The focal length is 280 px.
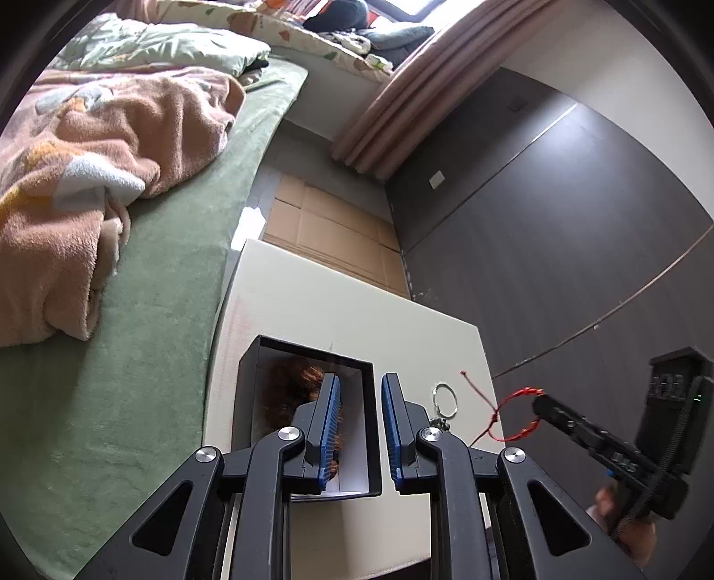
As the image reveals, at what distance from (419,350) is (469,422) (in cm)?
13.9

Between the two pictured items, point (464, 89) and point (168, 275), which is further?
point (464, 89)

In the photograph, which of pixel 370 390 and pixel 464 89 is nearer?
pixel 370 390

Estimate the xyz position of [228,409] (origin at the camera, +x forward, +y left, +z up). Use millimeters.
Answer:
(198, 108, -82)

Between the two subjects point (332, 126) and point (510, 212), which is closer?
point (510, 212)

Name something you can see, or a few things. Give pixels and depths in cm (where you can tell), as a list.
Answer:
- dark wall [558, 250]: 68.9 cm
- pink blanket [89, 179]
- green sheet [170, 286]: 21.4 cm
- cream table [357, 308]: 35.0 cm
- black box [357, 424]: 22.3 cm

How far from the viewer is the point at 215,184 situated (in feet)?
1.018

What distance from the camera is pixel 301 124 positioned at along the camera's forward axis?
1361mm

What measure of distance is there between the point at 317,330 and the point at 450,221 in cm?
105.4

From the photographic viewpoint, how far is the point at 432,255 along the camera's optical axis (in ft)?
3.925

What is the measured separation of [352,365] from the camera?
0.230m

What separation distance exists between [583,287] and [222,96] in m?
0.987

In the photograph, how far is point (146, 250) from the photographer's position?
210mm

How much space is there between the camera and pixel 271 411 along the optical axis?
0.643ft

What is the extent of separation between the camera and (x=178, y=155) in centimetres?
24.6

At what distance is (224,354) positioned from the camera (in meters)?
0.220

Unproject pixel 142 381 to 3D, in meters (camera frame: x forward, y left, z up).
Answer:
(0.163, 0.172, -0.057)

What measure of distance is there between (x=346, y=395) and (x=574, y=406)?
68.5 cm
